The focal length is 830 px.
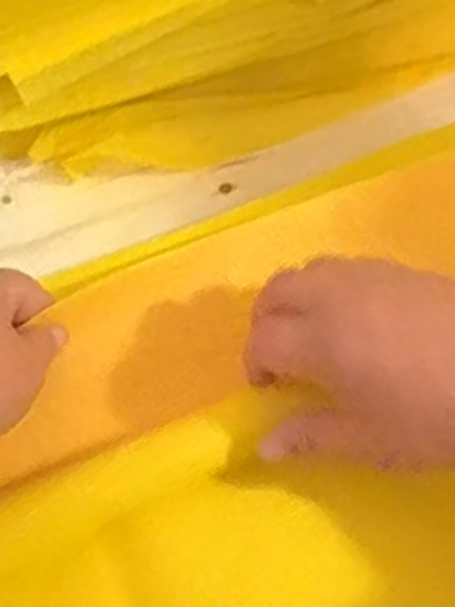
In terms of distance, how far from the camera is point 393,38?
1.757 ft

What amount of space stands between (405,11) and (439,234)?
169 mm

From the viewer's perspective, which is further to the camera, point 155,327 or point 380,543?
point 155,327

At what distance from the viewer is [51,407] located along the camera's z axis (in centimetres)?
39.2

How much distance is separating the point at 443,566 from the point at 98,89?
0.996 feet

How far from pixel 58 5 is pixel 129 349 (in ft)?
0.547

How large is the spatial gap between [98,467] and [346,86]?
11.63 inches

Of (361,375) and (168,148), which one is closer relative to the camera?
(361,375)

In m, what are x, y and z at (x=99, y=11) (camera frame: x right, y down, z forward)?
(-0.061, -0.140, 0.433)

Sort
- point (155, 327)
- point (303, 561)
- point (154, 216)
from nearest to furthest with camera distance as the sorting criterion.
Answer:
point (303, 561), point (155, 327), point (154, 216)

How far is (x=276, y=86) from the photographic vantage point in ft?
1.746

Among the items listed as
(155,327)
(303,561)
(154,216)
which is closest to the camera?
(303,561)

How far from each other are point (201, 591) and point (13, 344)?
0.130 metres

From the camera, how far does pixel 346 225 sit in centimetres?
42.1

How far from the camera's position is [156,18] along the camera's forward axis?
0.447 m

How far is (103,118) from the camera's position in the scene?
0.518 meters

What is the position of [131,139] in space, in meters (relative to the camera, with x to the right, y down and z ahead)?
(-0.056, -0.097, 0.523)

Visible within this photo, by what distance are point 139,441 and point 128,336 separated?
5.0 centimetres

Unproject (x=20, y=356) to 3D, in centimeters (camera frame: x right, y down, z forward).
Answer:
(-8.0, 2.2, 33.5)

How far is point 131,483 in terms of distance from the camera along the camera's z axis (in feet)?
1.242

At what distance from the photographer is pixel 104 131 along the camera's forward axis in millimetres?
520

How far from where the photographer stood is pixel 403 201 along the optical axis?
424mm
